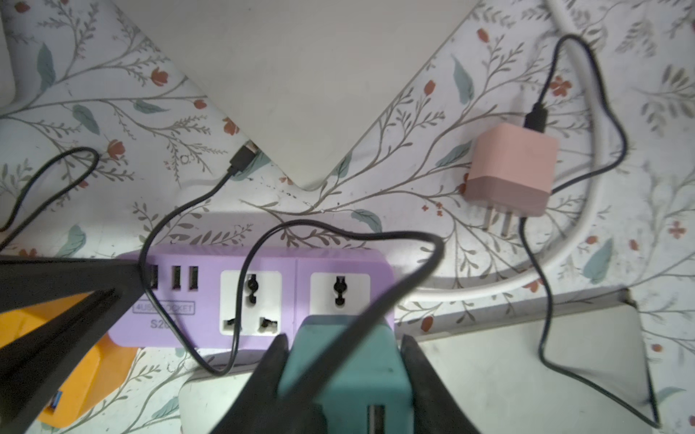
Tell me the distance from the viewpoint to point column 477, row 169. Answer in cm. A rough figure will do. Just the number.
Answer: 16
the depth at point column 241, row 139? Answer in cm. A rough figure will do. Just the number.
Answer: 16
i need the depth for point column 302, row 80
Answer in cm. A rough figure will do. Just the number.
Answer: 15
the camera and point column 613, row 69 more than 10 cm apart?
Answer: Yep
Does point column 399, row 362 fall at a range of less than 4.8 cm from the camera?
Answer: Nope
